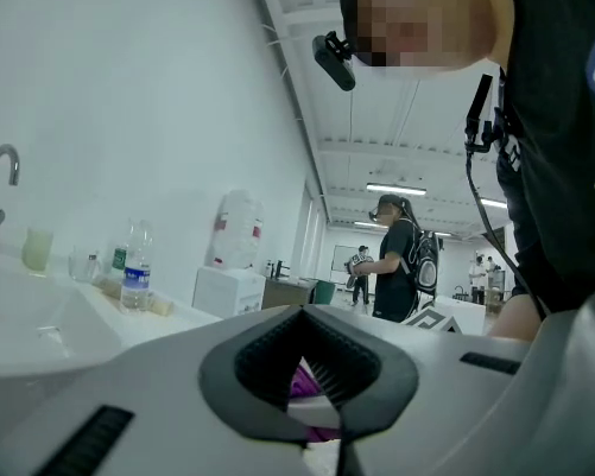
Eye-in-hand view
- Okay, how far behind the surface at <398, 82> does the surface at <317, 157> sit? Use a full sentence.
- From the camera, the surface at <317, 157> is more distant than the surface at <398, 82> by 1.47 m.
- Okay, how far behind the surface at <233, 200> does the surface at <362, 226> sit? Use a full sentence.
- From the camera, the surface at <362, 226> is more distant than the surface at <233, 200> by 3.59 m.
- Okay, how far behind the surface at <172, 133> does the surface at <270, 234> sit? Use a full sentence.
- From the camera, the surface at <270, 234> is more distant than the surface at <172, 133> by 1.25 m.
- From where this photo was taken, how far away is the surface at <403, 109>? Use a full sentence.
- The camera sees the surface at <403, 109> at a depth of 1.71 m.
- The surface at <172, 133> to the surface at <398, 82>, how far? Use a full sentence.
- The direct distance between the surface at <172, 133> and the surface at <398, 82> works out to 2.19 m.
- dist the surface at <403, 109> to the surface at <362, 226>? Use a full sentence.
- The distance separating the surface at <403, 109> and the surface at <362, 226> is roughly 3.19 m.
